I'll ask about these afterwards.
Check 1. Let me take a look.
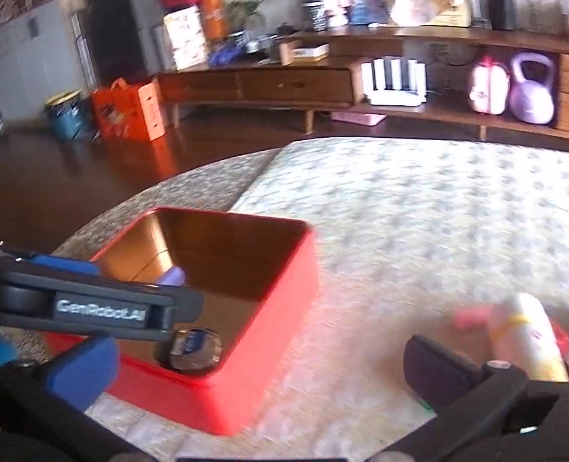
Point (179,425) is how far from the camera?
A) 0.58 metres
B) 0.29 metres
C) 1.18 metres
B
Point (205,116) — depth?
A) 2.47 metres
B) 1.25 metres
A
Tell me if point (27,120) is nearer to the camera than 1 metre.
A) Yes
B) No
B
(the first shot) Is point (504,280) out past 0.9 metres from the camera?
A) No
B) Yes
A
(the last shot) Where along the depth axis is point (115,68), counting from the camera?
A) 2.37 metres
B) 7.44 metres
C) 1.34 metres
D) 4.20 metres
A
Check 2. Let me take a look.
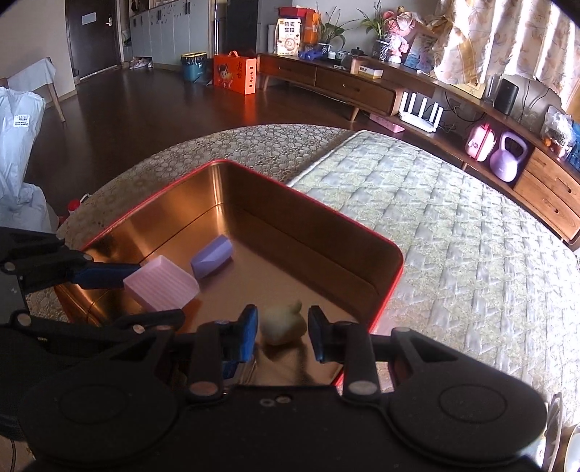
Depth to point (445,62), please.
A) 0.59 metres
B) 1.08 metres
B
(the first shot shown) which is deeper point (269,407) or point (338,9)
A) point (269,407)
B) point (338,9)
B
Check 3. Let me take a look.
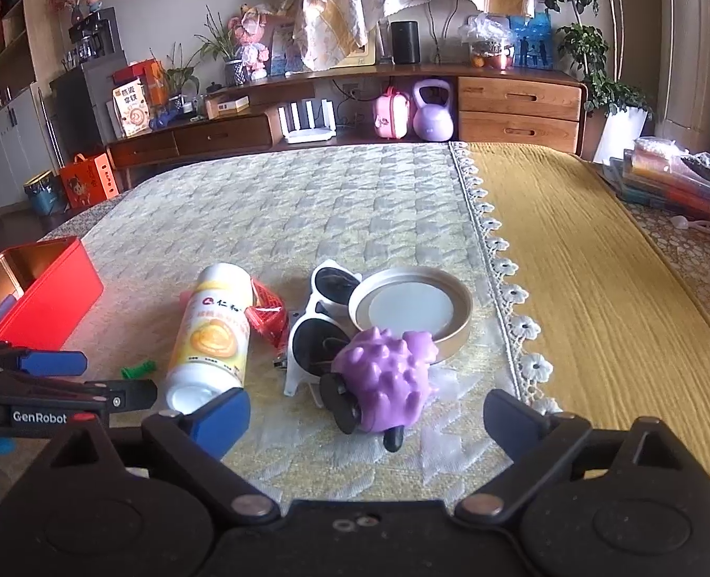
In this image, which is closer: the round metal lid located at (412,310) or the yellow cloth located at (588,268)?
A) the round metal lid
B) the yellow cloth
A
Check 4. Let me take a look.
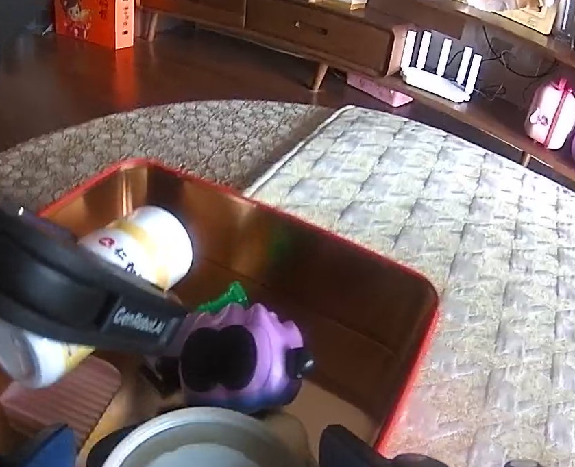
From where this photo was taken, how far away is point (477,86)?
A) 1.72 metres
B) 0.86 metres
A
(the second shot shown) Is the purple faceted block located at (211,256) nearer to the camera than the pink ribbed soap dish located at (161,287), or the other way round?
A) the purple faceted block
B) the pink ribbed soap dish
B
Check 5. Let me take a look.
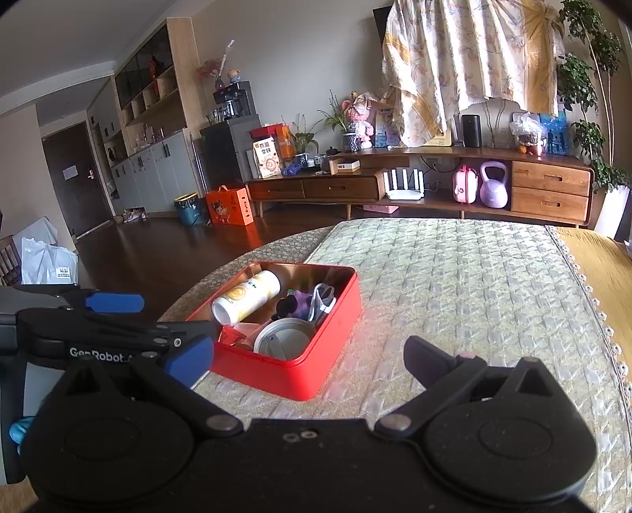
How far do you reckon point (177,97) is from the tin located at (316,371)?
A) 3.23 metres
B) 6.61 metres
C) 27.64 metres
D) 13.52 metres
A
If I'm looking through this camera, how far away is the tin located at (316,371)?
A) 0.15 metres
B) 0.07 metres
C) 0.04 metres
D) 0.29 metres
D
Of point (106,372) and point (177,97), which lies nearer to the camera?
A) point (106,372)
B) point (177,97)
A
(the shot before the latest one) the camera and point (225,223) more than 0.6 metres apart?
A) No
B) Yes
A
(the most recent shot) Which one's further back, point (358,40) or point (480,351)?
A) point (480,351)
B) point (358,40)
B
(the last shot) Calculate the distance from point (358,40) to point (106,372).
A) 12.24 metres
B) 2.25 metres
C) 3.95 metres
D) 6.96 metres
B
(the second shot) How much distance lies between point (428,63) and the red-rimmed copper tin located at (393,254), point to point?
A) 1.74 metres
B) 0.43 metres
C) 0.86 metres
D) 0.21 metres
A
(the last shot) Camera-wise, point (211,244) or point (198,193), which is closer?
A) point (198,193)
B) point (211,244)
B
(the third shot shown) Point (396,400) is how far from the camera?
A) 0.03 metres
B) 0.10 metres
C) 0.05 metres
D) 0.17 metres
D
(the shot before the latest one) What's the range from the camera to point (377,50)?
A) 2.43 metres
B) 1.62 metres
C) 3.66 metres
B
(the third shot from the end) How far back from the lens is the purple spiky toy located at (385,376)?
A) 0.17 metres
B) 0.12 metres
A
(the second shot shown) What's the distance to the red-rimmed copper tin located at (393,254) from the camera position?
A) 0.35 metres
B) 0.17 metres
B
